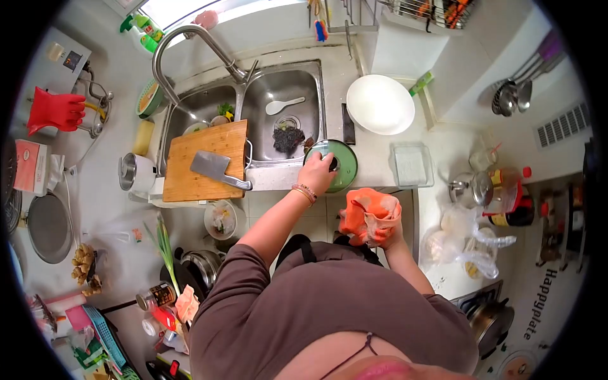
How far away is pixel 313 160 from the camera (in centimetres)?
49.5

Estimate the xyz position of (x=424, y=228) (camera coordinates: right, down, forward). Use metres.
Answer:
(0.394, 0.134, 0.515)

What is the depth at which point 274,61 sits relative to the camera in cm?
68.3

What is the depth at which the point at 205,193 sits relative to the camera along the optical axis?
2.020ft

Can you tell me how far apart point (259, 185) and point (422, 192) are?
524 mm

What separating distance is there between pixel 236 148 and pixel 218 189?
0.153 meters

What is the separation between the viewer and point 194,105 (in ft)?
3.052

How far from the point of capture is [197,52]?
0.694 m

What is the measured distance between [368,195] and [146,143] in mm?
976

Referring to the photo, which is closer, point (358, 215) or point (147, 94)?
point (358, 215)

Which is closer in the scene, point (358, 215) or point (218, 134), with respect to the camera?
point (358, 215)

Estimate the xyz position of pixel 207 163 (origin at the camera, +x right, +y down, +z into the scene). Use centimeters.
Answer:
(-32.8, -8.1, 63.7)

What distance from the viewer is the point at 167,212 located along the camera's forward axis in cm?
98.3

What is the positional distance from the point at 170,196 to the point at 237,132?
14.33 inches

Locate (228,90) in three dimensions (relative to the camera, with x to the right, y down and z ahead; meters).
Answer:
(-0.357, -0.474, 0.838)

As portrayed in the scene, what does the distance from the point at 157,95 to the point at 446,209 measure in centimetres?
118.6

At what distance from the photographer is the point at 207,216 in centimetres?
123.2

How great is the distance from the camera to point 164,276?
27.63 inches

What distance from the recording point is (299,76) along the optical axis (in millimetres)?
687

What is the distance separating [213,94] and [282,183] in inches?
26.72
